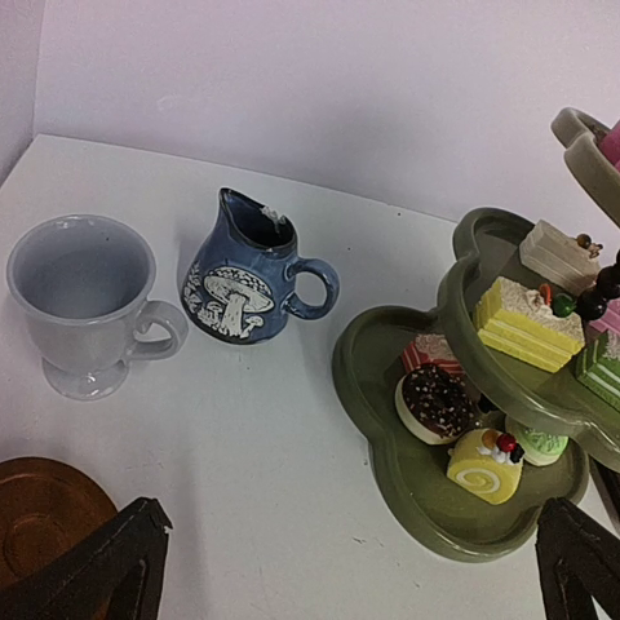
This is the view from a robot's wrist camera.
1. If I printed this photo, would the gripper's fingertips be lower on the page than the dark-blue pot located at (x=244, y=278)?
yes
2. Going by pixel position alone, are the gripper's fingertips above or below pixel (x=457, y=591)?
above
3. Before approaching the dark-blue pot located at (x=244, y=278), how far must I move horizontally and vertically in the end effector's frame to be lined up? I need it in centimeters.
left by 7.9 centimetres, then down by 2.8 centimetres
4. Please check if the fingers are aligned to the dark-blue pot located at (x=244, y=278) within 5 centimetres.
no
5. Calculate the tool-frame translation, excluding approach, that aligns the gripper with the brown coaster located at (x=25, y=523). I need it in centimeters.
left by 18.3 centimetres, then down by 9.8 centimetres
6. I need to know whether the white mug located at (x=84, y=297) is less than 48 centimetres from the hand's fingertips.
yes
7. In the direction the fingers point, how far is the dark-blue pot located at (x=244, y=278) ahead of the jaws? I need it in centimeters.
about 22.4 centimetres
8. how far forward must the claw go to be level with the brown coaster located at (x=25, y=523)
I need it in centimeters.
about 4.4 centimetres
